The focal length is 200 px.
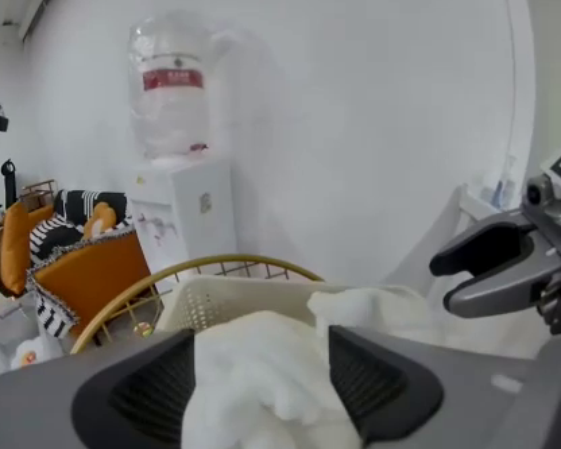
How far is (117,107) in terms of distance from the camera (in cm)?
80.6

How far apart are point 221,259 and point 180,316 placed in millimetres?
132

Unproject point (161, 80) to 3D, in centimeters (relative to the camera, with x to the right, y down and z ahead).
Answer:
(-32.0, -40.5, 43.6)

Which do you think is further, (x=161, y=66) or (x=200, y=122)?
(x=200, y=122)

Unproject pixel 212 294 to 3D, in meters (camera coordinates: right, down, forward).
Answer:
(-0.089, 0.093, 0.248)

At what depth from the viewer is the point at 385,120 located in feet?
1.72

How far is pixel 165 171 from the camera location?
0.49 metres

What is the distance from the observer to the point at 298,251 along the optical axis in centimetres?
76.8

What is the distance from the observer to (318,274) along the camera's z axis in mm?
777

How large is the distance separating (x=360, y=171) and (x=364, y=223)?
0.17m

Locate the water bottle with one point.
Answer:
(173, 78)

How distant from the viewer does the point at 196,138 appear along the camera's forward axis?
593 millimetres

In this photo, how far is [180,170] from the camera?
499mm

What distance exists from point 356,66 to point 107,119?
4.215 ft

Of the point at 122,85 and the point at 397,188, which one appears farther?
the point at 122,85

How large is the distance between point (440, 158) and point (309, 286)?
0.58 meters

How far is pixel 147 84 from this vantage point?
1.414 ft

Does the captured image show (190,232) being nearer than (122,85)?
Yes
